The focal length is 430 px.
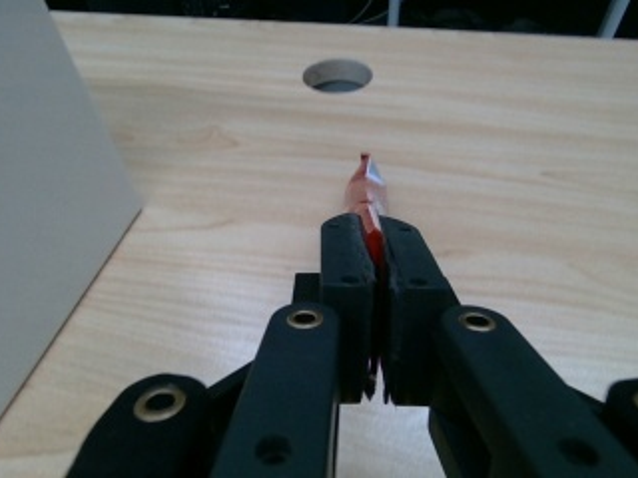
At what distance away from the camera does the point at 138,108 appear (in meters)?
0.293

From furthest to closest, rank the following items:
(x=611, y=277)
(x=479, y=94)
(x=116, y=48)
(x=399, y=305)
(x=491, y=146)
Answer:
(x=116, y=48)
(x=479, y=94)
(x=491, y=146)
(x=611, y=277)
(x=399, y=305)

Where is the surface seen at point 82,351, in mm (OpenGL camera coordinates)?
(-94, -45, -174)

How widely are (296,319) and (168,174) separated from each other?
195mm

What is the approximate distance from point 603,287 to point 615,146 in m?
0.108

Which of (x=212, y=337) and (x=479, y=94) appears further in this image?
(x=479, y=94)

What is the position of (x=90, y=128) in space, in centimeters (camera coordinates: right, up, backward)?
(-9.5, 4.6, -18.2)

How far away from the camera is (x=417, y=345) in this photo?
0.258ft

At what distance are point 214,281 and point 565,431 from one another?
16.3 centimetres

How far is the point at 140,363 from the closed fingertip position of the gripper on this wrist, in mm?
108

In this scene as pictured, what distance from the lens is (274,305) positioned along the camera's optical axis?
0.184 m

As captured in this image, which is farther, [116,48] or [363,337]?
[116,48]

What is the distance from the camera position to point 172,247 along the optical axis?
0.208m

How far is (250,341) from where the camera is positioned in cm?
17.4

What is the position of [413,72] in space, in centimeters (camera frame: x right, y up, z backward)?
(6.8, 11.9, -30.7)

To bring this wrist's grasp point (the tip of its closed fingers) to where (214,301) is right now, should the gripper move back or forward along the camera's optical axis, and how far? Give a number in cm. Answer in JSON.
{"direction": "forward", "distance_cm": 7.5}

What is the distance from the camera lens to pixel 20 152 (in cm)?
15.1

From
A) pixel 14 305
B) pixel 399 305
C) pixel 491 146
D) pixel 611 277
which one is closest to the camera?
pixel 399 305

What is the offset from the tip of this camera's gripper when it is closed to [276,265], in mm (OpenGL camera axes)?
(-31, -6, -86)

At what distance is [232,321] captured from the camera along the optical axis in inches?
7.09

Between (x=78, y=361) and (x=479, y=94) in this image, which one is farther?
(x=479, y=94)

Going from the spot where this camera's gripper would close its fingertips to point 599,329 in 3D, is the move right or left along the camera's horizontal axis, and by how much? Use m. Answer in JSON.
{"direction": "right", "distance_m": 0.099}

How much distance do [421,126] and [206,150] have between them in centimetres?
13.1

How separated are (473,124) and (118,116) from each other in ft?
0.749

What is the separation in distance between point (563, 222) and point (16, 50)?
233 mm

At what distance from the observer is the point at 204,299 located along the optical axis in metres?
0.188

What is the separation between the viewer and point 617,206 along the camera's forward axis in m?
0.212
